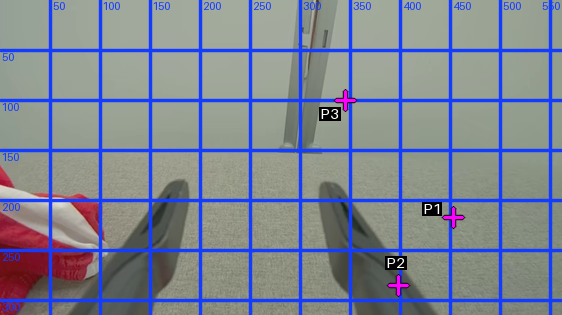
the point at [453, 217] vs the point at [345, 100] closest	point at [453, 217]
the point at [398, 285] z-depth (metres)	0.07
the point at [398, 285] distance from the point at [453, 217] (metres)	0.32
